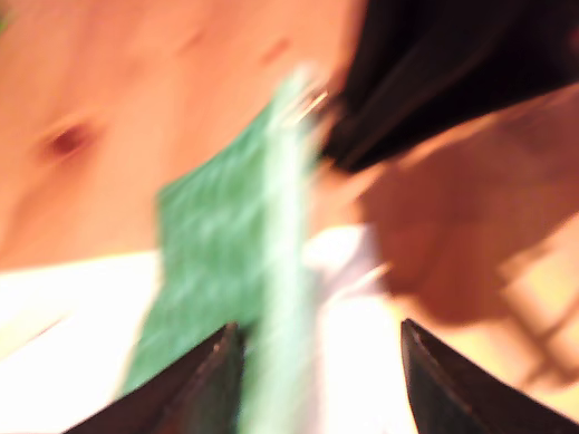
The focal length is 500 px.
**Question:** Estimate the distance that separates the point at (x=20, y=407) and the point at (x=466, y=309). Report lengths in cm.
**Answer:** 23.3cm

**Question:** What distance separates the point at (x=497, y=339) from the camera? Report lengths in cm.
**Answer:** 24.6cm

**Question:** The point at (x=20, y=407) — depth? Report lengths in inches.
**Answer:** 10.3in

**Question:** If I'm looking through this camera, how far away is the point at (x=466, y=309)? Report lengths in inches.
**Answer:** 10.0in

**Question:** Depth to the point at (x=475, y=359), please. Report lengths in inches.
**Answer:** 9.6in

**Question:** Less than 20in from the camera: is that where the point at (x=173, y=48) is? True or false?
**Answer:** true

